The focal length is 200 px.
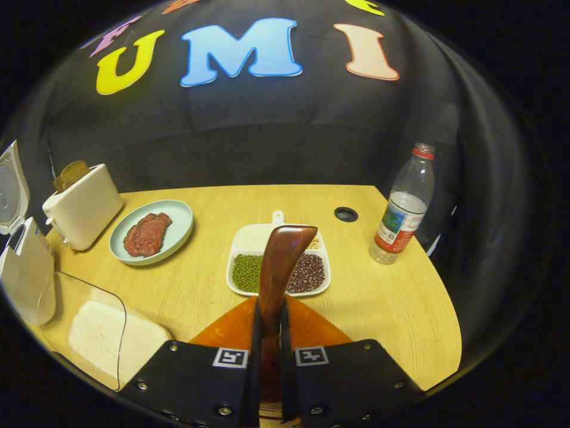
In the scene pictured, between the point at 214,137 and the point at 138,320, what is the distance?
541 mm

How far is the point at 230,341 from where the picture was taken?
74mm

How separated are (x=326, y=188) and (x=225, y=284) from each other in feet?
1.266

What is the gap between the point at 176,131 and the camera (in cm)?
47.3

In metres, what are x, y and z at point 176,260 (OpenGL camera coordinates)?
(-0.192, -0.093, -0.291)

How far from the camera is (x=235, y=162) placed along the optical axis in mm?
549

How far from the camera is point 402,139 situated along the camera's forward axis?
1.586 feet

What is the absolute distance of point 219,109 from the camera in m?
0.443

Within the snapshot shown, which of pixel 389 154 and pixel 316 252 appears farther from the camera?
pixel 389 154

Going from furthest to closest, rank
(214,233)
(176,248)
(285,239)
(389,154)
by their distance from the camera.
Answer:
1. (389,154)
2. (214,233)
3. (176,248)
4. (285,239)

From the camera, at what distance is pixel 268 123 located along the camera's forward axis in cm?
47.7

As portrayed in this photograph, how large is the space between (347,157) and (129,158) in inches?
30.48

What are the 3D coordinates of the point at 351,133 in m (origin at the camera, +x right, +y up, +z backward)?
(0.198, 0.265, -0.488)

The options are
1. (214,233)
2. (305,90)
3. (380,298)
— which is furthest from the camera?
(305,90)

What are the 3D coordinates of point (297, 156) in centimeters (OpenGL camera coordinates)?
(3.8, 19.3, -53.6)

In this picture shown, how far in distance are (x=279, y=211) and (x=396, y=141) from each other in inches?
18.14

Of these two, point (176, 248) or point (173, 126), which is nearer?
point (176, 248)

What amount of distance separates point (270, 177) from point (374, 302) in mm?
480

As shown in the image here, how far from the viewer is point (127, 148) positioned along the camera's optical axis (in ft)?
1.604

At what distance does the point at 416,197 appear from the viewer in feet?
0.694

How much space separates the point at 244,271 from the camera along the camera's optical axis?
0.889 ft

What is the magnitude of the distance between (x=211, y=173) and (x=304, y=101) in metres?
0.381

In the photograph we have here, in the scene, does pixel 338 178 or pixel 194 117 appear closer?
pixel 194 117
